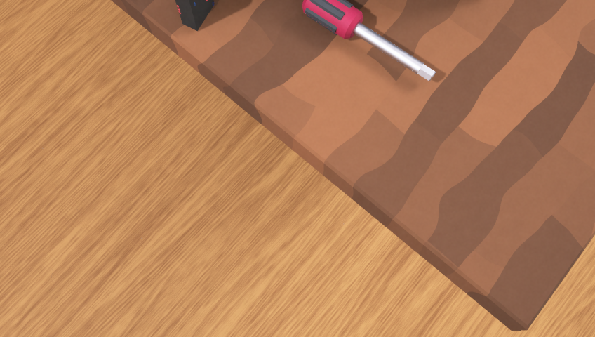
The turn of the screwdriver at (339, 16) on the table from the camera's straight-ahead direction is 59°.
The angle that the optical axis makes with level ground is 73°.
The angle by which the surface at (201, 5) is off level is 90°.
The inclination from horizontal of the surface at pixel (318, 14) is 53°.
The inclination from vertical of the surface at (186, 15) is 0°.
